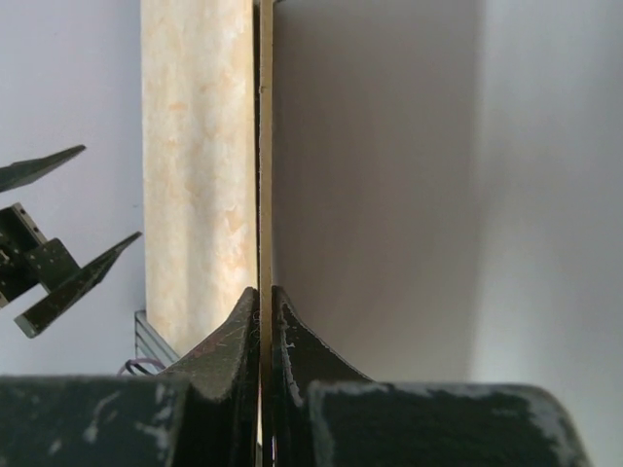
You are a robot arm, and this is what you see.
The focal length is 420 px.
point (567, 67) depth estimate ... 207 mm.
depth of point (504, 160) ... 233 mm.
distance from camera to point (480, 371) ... 252 mm.
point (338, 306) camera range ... 345 mm.
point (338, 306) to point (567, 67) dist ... 219 mm.
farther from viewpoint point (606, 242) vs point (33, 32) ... Point (33, 32).
